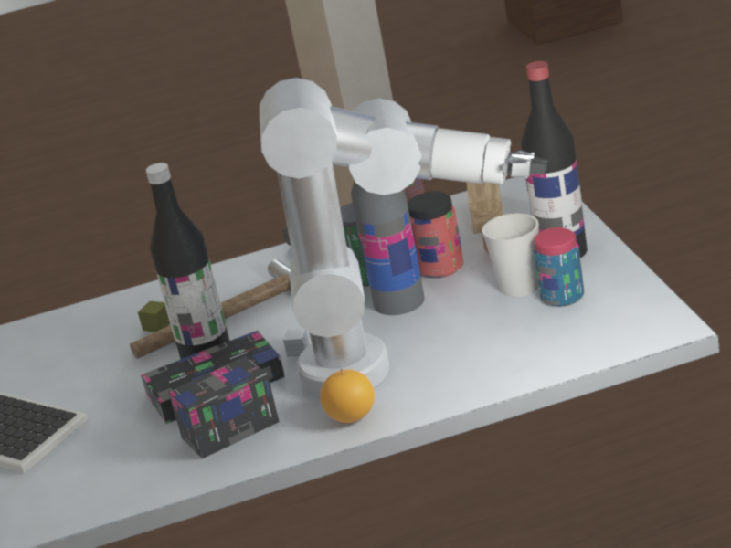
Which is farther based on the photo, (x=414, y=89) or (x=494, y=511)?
(x=414, y=89)

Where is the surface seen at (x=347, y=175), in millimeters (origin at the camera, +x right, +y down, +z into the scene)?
(-42, -233, 3762)

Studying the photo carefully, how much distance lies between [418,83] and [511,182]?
8.326 ft

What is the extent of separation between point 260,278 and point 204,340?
0.25 m

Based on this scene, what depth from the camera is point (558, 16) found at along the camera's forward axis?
5182mm

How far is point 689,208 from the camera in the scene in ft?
13.27

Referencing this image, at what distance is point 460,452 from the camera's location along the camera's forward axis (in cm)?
329.8

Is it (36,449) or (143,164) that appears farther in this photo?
(143,164)

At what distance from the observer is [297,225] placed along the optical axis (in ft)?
6.67

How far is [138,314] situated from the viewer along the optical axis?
2377 millimetres

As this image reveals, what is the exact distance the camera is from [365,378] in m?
2.06

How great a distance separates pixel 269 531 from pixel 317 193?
1329mm

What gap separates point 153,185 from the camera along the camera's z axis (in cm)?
215.4

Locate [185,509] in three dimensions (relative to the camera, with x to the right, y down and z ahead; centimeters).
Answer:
(-22.6, 29.6, 199.6)

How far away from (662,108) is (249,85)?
4.805ft

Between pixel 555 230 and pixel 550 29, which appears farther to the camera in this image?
pixel 550 29

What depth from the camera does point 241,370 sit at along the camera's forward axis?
209.0 centimetres
